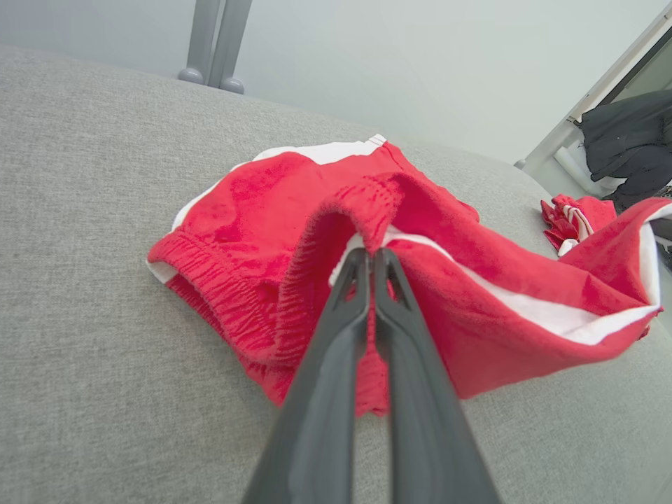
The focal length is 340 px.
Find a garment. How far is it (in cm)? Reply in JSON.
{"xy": [586, 313], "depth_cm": 17.3}
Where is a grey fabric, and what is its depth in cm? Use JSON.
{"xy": [88, 401], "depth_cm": 13.5}
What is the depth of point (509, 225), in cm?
42.9
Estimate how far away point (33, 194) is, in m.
0.177
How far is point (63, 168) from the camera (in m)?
0.195
